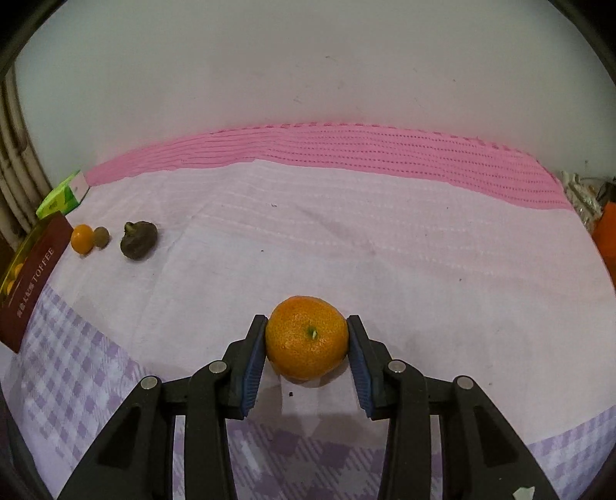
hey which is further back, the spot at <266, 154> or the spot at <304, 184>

the spot at <266, 154>

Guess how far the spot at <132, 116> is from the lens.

37.6cm

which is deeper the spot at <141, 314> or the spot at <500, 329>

the spot at <141, 314>

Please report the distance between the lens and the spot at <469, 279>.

14.0cm

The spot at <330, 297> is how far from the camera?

14.5cm

